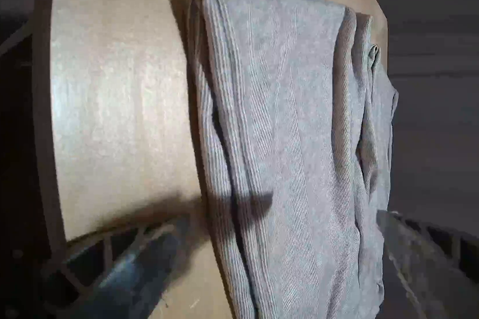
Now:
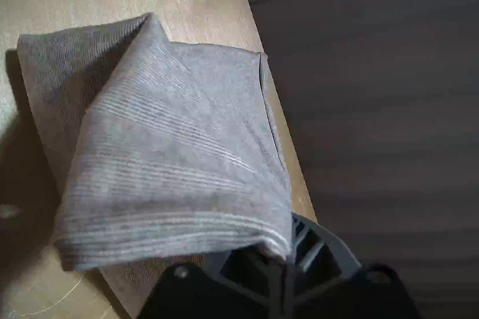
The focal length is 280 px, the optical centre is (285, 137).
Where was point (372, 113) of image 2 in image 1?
[425, 201]
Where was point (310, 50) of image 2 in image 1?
hidden
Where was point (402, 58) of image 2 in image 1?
[465, 160]
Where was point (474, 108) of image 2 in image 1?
out of view
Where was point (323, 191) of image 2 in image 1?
hidden
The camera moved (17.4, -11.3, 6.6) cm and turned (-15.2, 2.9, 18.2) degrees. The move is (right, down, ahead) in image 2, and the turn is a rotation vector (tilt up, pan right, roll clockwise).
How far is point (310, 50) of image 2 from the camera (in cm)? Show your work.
Match in image 1: hidden, so can't triangulate
Depth ~ 96.3 cm
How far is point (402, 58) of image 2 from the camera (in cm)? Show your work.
Match in image 1: (465, 160)
Lens distortion: too large to triangulate
Depth ~ 88.4 cm
